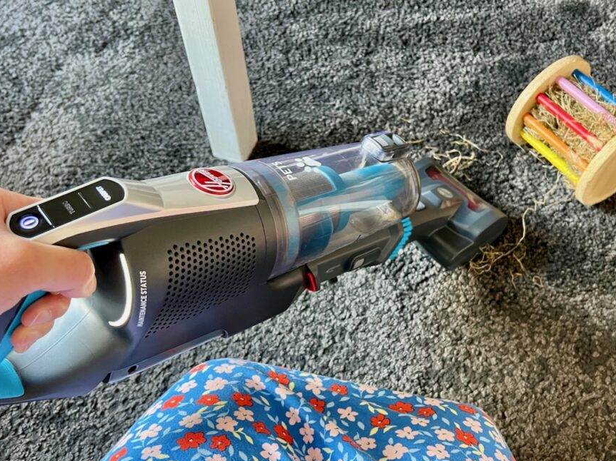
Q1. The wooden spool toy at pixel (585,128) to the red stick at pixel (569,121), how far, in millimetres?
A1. roughly 18 millimetres

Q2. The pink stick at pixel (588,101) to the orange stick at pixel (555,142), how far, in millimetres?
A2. roughly 51 millimetres

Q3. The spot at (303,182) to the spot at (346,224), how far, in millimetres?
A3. roughly 64 millimetres

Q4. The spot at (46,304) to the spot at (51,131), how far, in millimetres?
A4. roughly 480 millimetres

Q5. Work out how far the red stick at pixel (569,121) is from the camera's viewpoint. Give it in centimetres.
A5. roughly 90.5 centimetres

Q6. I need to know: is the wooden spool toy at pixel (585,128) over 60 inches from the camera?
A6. no

